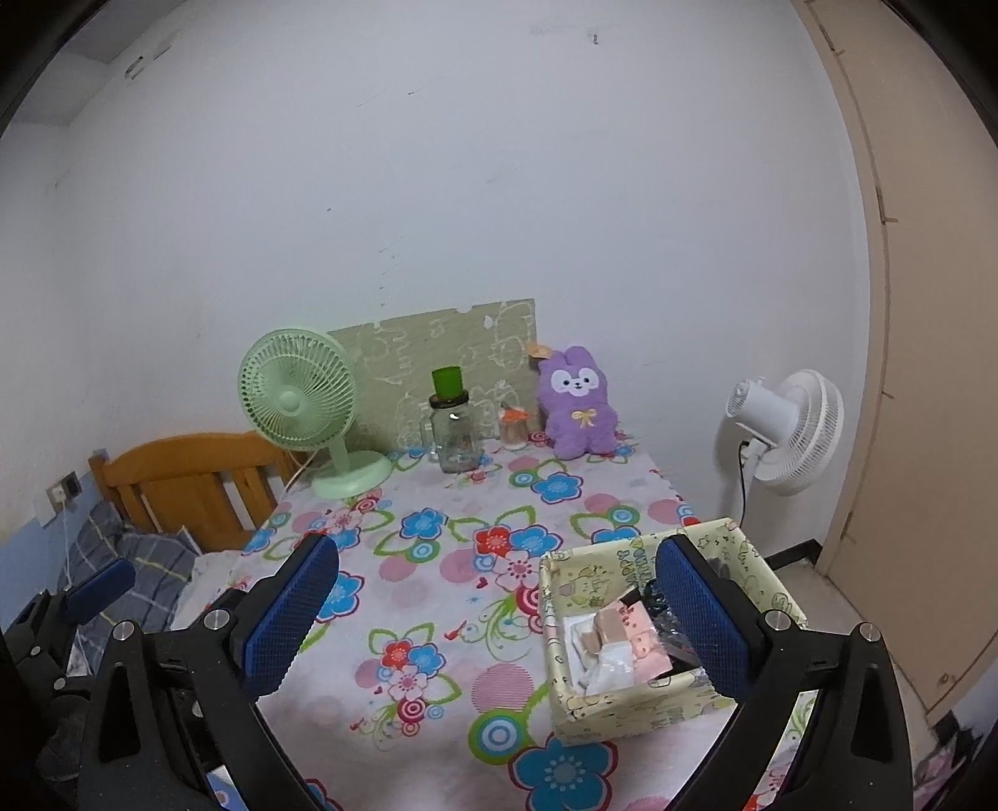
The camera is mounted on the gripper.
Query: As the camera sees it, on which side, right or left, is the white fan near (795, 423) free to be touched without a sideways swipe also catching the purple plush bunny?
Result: Right
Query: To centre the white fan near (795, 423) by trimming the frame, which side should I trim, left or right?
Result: Left
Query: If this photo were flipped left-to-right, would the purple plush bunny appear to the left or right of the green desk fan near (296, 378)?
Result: Left
